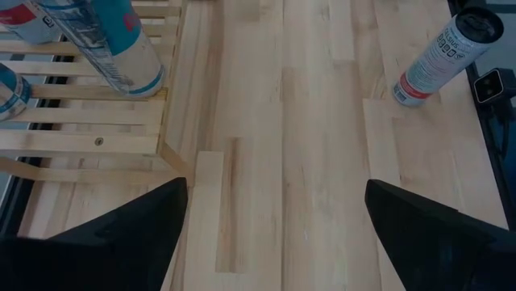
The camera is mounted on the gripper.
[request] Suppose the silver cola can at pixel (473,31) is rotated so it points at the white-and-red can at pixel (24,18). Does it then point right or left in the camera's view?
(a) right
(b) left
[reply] b
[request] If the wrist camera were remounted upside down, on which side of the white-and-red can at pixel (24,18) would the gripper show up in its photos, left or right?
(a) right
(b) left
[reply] b
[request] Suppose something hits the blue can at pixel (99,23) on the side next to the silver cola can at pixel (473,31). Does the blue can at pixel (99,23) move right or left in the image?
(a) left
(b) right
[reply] a
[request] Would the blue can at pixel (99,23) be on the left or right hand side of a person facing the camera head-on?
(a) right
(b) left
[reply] a
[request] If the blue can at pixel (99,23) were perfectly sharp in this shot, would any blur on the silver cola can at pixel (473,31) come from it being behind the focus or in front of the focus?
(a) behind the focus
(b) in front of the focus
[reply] a
